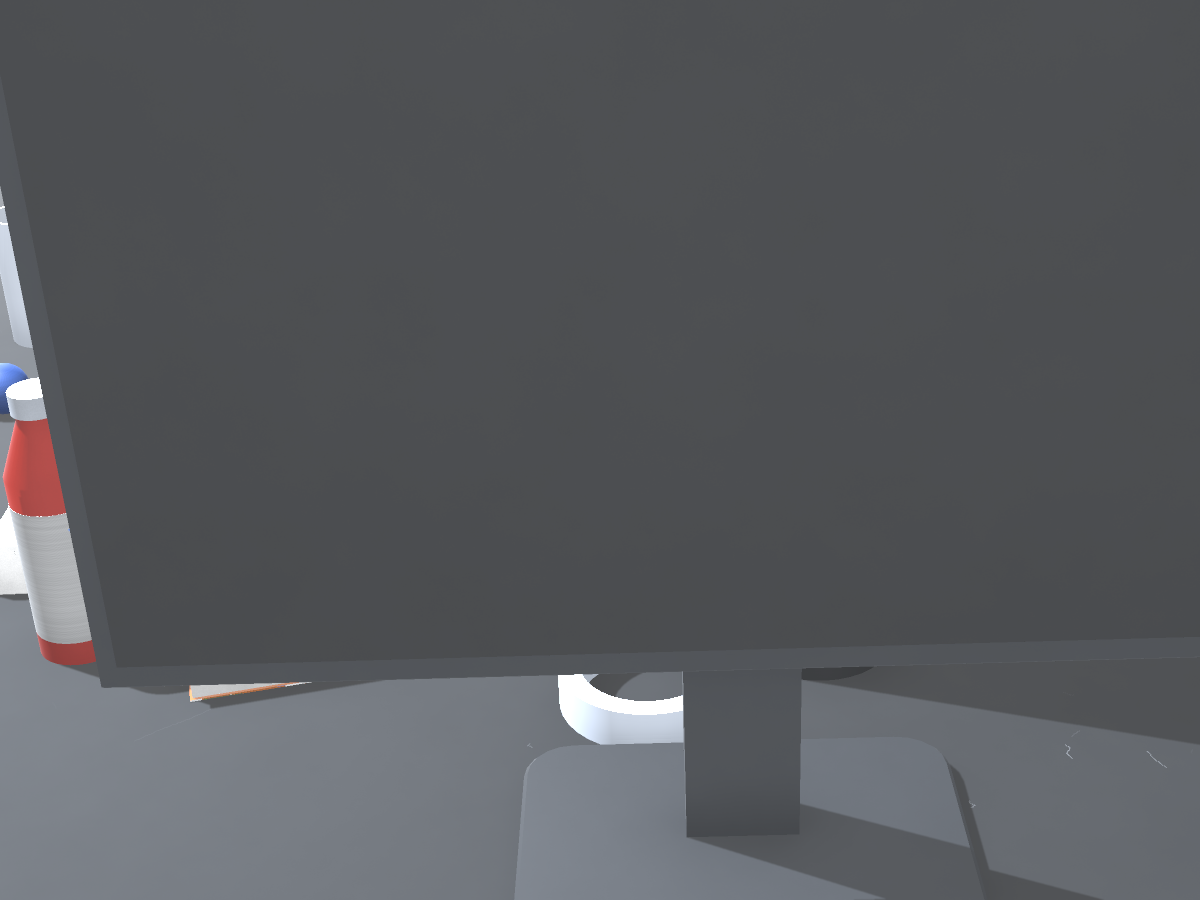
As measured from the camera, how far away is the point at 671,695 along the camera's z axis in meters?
0.98

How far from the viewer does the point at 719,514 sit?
0.76m

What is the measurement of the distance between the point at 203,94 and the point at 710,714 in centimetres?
36.2

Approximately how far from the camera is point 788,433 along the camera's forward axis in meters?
0.74

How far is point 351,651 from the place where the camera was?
79.3cm

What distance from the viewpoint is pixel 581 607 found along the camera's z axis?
2.563 ft

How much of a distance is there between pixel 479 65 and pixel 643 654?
0.28 m

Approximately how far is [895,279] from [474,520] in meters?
0.21

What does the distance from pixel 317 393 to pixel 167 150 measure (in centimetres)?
11.7

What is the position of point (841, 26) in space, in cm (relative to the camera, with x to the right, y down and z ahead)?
(9.2, -16.1, 66.4)

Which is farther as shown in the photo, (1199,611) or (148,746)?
(148,746)

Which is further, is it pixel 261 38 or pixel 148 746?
pixel 148 746

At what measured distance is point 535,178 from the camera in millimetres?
692

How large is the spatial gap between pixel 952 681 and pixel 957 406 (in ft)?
0.95

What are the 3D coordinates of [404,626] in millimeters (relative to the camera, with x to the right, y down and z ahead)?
(-88, 80, 786)

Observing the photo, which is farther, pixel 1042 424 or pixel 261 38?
pixel 1042 424

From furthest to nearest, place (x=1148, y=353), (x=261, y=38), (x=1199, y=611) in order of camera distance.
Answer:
(x=1199, y=611)
(x=1148, y=353)
(x=261, y=38)

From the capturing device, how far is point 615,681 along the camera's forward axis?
99.1 cm

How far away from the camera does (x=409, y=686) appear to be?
995 millimetres

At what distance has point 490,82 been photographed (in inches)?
26.56

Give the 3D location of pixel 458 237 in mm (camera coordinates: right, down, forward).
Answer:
(-57, -86, 703)

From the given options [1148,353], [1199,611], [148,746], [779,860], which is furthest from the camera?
[148,746]

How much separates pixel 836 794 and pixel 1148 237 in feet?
1.08
